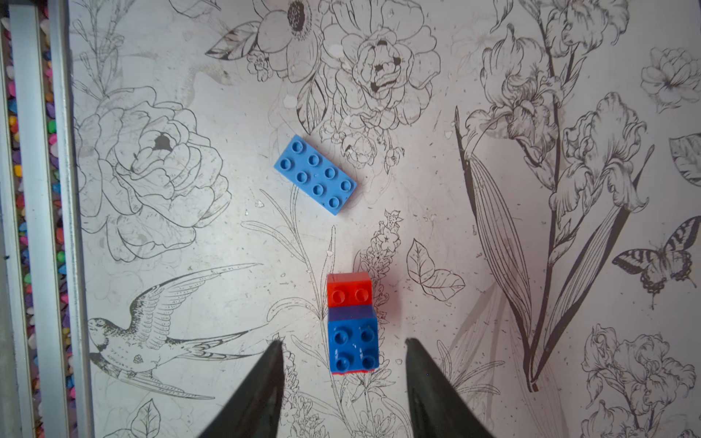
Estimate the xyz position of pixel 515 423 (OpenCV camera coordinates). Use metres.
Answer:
(0.175, 0.199, 0.252)

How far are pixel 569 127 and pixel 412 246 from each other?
17.9 centimetres

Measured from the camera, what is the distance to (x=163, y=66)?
208mm

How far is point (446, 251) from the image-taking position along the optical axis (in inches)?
9.17

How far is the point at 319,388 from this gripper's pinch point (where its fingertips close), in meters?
0.178

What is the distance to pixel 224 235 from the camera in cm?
22.1

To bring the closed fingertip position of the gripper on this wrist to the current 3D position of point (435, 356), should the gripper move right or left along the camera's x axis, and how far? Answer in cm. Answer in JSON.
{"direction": "right", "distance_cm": 8.9}

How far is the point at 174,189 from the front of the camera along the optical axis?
0.216 m

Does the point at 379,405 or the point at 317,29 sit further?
the point at 379,405

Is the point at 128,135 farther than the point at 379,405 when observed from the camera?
No

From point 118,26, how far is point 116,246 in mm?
173

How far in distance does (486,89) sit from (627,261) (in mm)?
212

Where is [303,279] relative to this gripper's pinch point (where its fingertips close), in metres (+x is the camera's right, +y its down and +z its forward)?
(-0.038, 0.005, 0.133)

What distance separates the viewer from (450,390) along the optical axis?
0.228 ft

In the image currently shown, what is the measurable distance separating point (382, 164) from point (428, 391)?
177mm

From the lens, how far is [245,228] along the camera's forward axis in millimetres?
222

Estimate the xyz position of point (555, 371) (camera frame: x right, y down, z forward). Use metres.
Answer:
(0.214, 0.148, 0.249)

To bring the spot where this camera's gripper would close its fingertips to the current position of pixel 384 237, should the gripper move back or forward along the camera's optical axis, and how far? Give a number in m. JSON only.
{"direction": "forward", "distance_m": 0.134}

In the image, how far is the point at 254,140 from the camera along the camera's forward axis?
0.709ft

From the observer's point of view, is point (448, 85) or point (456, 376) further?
point (456, 376)

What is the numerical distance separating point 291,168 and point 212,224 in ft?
0.288

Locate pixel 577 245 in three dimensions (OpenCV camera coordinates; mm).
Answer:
(226, 28, 239)

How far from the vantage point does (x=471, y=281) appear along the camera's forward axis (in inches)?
9.32

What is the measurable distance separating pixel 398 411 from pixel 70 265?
12.89 inches

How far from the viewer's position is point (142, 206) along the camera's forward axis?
0.216 meters
